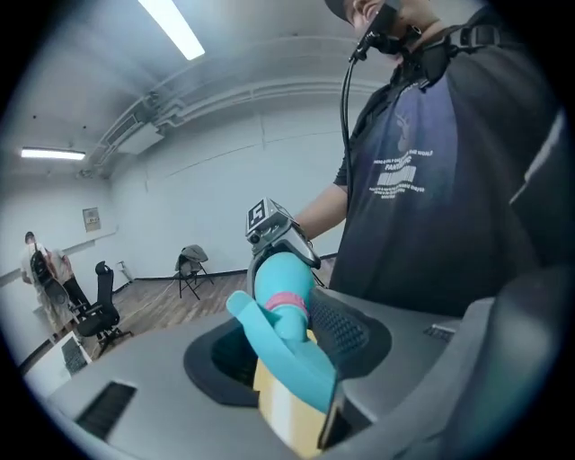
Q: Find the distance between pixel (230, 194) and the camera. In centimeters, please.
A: 245 centimeters
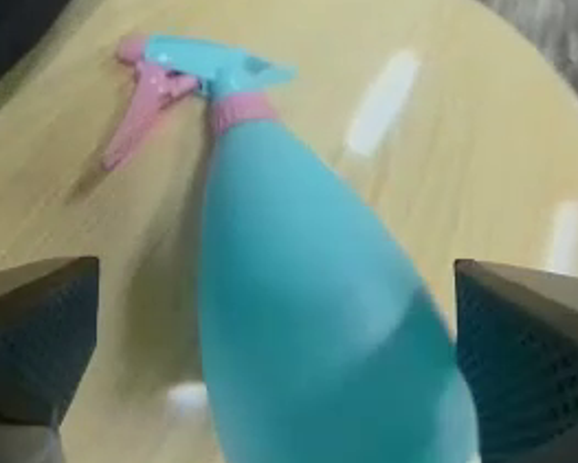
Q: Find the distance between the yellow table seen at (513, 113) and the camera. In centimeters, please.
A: 28 centimeters
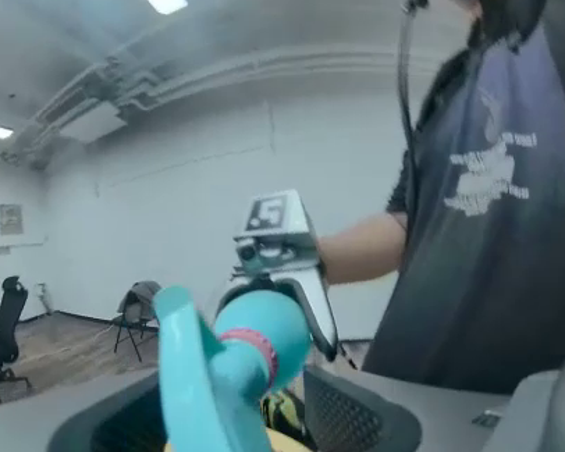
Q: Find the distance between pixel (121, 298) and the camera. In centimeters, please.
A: 266 centimeters
